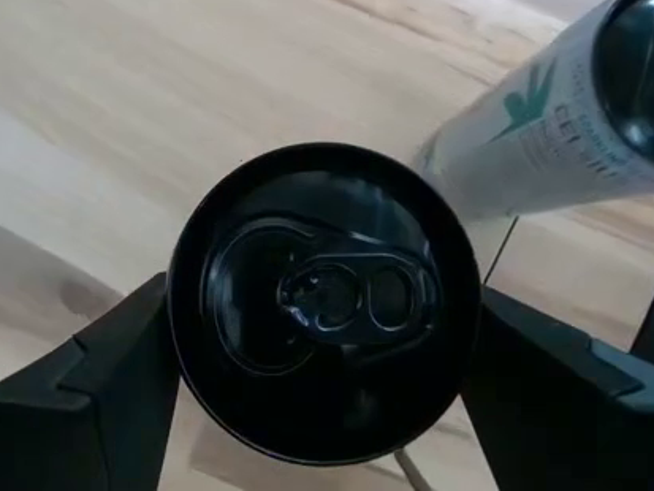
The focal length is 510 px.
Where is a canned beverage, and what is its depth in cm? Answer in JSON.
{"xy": [632, 113], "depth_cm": 13.3}
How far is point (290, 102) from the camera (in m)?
0.29
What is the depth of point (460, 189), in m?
0.24
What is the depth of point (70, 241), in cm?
27.9
